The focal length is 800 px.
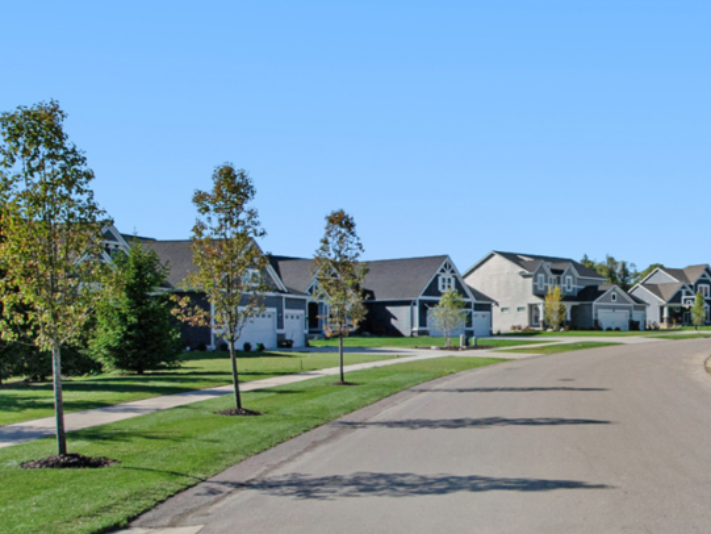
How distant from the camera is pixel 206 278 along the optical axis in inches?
718

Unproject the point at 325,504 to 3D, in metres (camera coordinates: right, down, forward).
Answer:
(-0.35, 2.77, 9.48)

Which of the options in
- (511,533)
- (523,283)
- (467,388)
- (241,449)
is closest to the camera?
(511,533)

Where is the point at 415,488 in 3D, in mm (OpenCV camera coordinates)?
(761, 2787, 10227)

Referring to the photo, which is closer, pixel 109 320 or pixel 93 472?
pixel 93 472

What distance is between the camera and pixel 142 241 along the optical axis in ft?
160

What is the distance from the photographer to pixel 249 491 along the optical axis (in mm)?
10336

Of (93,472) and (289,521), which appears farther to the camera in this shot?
(93,472)

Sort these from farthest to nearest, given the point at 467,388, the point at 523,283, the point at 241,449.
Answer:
the point at 523,283 > the point at 467,388 > the point at 241,449

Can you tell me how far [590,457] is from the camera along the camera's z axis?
40.5ft

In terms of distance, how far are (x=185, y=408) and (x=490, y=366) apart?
1957 cm

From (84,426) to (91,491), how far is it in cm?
609

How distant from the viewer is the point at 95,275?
1257 centimetres

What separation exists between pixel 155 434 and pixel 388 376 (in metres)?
14.9

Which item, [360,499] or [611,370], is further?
[611,370]

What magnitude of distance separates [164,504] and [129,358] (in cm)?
2138

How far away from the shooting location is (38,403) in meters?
19.7

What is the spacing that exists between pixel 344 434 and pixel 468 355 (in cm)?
2823

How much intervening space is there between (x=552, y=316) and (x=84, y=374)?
2068 inches

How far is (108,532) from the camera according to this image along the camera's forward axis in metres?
8.36

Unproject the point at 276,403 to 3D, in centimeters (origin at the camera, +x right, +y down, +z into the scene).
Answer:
(-194, 334, 1982)

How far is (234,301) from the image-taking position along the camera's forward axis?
733 inches

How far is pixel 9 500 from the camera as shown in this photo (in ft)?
30.6
